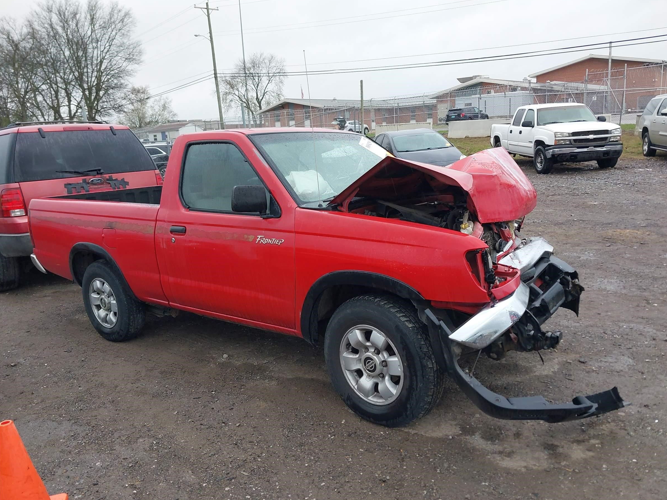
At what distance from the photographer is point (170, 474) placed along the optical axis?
333cm

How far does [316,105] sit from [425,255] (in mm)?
38081

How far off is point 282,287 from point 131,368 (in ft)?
6.01

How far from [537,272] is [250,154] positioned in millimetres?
2237

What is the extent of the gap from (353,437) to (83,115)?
4993 centimetres

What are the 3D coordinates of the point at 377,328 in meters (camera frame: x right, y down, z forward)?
(0.27, 0.49, 3.53)

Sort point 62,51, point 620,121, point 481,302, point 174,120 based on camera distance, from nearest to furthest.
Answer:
1. point 481,302
2. point 620,121
3. point 62,51
4. point 174,120

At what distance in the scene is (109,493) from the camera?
3.19 metres

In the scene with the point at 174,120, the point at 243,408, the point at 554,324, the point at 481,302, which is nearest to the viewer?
the point at 481,302

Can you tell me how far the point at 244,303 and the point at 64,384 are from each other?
68.9 inches

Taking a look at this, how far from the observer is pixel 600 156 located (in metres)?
15.6

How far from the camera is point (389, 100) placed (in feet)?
123

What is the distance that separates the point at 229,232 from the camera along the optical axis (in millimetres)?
4246

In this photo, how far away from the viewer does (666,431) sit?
3.43 metres

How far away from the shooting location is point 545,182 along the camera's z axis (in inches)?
588

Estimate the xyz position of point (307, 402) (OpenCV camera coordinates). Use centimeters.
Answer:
(-19, 110, 410)

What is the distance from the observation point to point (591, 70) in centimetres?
5326

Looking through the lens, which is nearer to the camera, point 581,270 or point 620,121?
point 581,270

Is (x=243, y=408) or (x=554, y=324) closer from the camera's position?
(x=243, y=408)

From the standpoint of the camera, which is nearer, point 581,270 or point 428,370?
point 428,370

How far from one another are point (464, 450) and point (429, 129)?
13.4 metres

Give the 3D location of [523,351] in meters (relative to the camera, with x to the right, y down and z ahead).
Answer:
(1.18, 0.63, 3.53)

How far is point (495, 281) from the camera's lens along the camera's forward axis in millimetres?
3420
